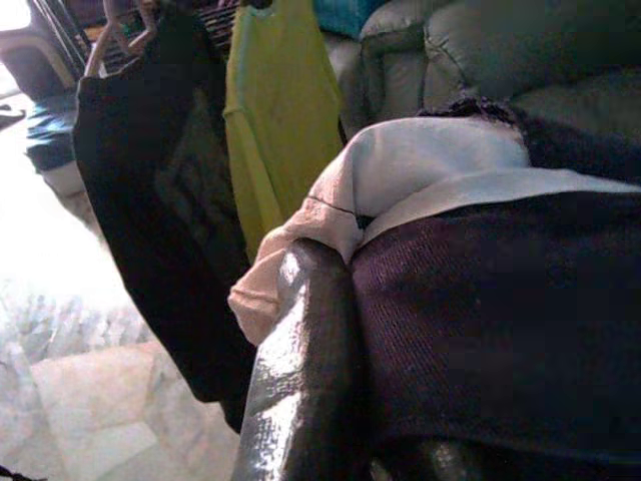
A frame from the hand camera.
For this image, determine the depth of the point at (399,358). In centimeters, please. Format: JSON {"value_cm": 5.9}
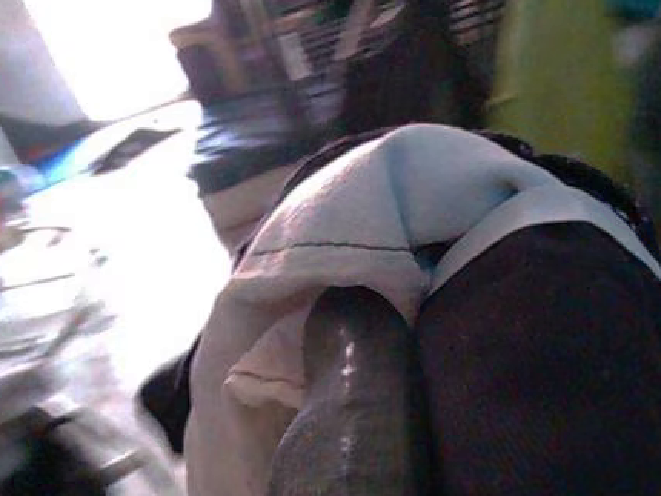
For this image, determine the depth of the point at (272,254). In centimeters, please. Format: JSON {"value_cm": 8.5}
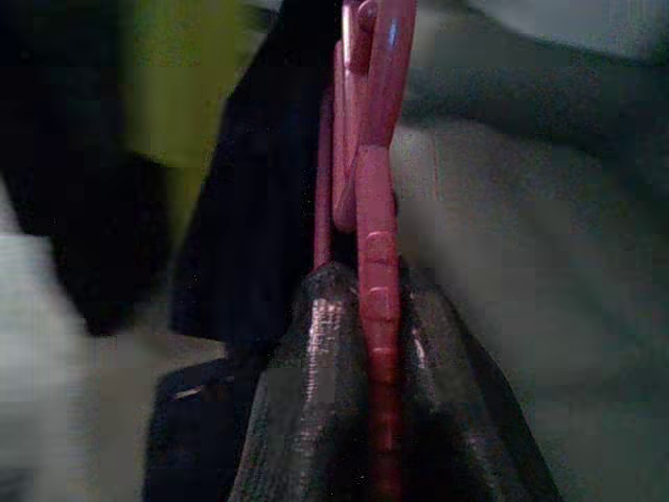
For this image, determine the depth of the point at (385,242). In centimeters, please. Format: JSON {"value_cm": 7.2}
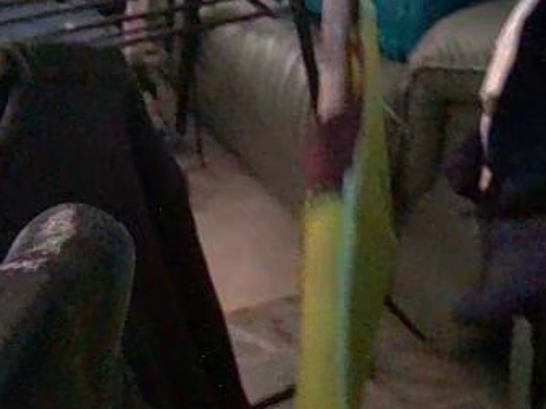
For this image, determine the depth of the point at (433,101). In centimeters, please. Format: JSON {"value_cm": 74.3}
